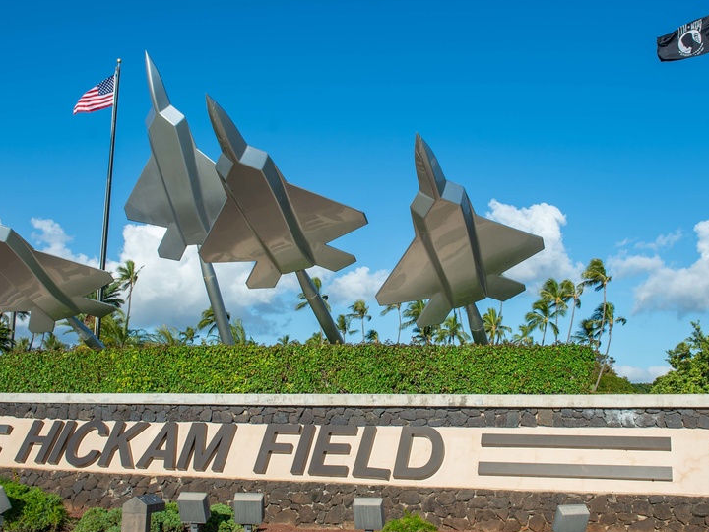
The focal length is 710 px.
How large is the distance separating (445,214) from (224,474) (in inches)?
234

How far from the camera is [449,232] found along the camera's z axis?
13.3 meters

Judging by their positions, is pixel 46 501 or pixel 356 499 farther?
pixel 46 501

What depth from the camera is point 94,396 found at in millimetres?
13357

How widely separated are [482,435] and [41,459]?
8.08 meters

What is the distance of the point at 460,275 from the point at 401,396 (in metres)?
3.33

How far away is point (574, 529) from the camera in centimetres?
805

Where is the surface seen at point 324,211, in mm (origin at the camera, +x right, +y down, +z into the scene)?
(-599, -1090, 14176)

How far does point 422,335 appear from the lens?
47.7 metres

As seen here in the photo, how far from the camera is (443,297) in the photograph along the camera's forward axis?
1436cm

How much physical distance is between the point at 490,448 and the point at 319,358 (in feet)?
11.1

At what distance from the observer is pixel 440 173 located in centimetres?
1298

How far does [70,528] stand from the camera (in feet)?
34.6

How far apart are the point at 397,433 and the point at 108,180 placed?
1318cm

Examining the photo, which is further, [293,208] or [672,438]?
[293,208]

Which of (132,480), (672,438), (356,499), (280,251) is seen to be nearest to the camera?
(356,499)

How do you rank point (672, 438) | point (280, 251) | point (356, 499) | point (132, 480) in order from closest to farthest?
point (356, 499) < point (672, 438) < point (132, 480) < point (280, 251)

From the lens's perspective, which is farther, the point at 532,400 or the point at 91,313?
the point at 91,313

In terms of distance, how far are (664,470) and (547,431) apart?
1632 mm

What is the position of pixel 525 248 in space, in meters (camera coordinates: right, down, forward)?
(3.26, -0.33, 13.60)

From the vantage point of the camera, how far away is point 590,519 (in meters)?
9.73

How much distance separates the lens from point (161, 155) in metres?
15.5

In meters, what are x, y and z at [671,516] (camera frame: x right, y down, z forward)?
(4.23, 3.35, 9.54)
